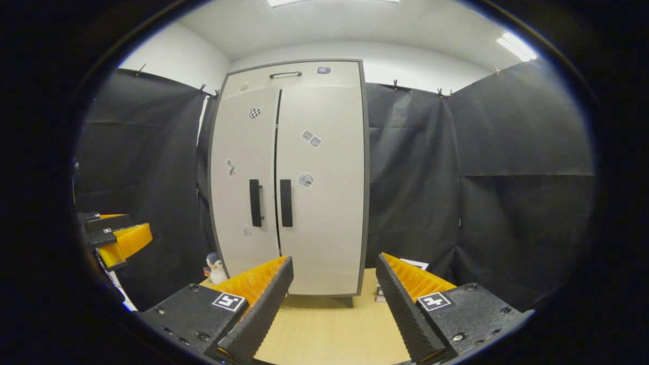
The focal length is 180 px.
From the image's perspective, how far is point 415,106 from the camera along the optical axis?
1.025 meters

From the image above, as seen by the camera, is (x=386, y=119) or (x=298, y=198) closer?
(x=298, y=198)

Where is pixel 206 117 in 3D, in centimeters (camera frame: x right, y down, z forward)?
(-83.8, -53.2, 94.3)

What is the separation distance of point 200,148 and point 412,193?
1.454 meters

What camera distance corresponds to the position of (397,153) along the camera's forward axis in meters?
1.041

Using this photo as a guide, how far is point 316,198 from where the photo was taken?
482 millimetres

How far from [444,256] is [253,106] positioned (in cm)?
151.3

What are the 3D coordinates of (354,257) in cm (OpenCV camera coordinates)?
(9.1, 26.7, 49.5)

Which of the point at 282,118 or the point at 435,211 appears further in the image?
the point at 435,211

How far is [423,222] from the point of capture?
1.008 meters

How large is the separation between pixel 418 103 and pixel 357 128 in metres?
0.928

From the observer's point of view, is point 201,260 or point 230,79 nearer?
point 230,79

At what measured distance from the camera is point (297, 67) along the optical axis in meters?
0.494

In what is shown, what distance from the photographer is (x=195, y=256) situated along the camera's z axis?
842 mm

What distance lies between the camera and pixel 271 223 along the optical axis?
0.484 m

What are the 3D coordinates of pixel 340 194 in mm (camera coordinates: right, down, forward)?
(44, 39, 484)

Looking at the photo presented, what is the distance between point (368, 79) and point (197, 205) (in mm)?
1570

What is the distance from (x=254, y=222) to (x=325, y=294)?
0.377m

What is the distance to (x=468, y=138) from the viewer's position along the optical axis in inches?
32.64

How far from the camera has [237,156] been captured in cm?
48.2

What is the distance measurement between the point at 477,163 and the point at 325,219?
1.019 m
